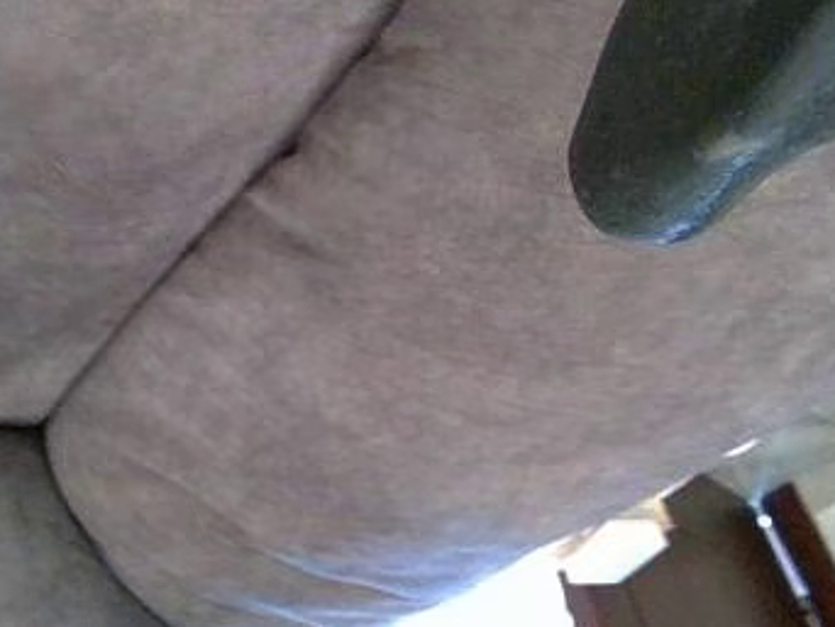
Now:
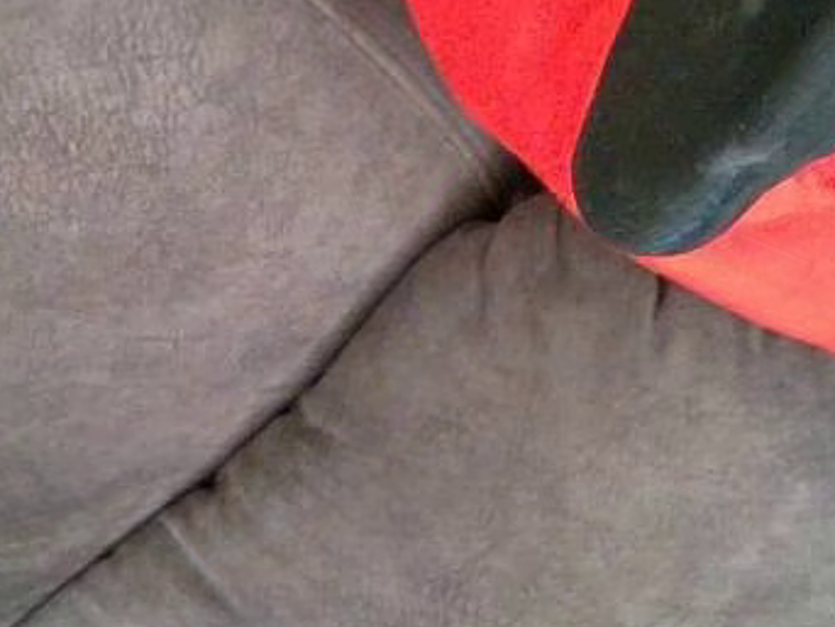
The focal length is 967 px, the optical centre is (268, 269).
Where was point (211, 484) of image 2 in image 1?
[293, 150]
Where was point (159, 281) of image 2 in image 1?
out of view
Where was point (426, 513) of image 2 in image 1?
[518, 97]
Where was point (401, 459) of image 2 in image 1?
[490, 48]
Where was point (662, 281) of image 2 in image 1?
out of view
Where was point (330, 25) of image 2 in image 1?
out of view
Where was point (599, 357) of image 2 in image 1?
out of view
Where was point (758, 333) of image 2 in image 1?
out of view
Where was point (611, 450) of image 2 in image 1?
out of view
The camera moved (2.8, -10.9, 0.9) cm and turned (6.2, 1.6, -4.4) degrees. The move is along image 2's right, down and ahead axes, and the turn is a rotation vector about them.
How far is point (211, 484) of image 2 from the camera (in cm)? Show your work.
Same point in image 1: (293, 150)
Lens distortion: small
Without the rotation = (293, 150) rotated by (-6.2, -1.6, 4.4) degrees = (271, 256)
Shift in y = 256 - 484 = -228 px
Pixels from centre = 256 - 269 = -13 px
Depth = (focal length · move down - pixels from centre · move ahead) / shift = (967 · (-10.9) - (-13) · 0.9) / (-228) = (-10540.3 - (-11.7)) / (-228) = -10528.6 / (-228) = 46.2 cm
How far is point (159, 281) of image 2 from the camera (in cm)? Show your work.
Same point in image 1: out of view, so can't triangulate
Estimated depth ≈ 35.6 cm
